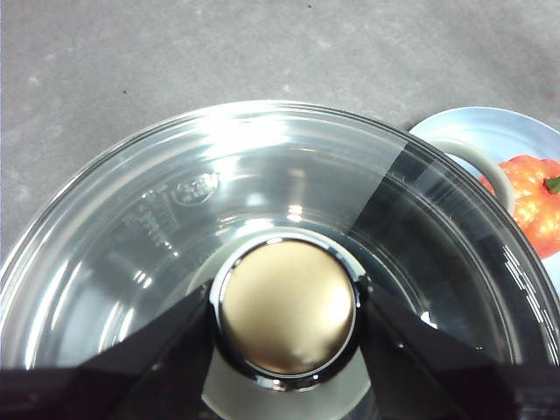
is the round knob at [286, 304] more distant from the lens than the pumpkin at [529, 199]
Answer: no
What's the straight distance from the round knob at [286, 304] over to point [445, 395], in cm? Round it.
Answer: Roughly 5 centimeters.
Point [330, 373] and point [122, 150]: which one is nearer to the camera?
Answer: Point [330, 373] is in front.
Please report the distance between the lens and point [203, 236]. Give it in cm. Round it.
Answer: It's roughly 23 centimeters from the lens.
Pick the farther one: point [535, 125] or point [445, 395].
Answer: The more distant is point [535, 125].
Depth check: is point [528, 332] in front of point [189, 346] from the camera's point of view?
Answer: no
